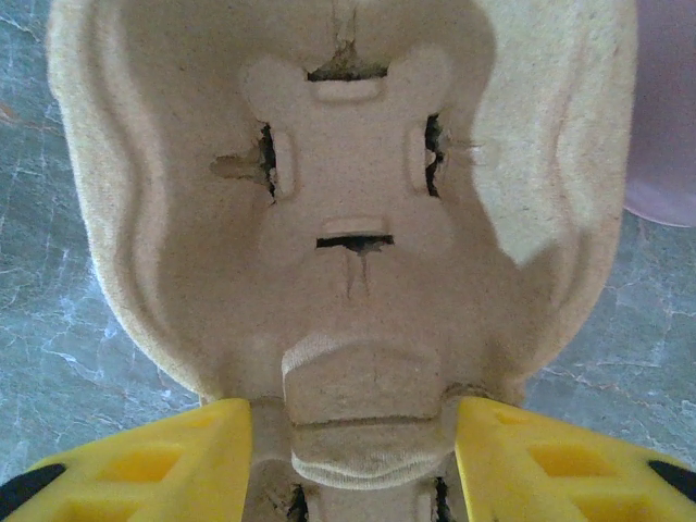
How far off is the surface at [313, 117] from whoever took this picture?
4.5 in.
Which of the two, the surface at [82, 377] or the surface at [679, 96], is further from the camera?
The surface at [82, 377].
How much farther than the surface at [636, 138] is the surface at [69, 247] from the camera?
1.7 in.
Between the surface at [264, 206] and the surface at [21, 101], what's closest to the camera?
The surface at [264, 206].
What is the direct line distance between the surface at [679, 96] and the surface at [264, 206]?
4.4 in.
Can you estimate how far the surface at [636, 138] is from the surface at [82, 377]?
8.9 in.
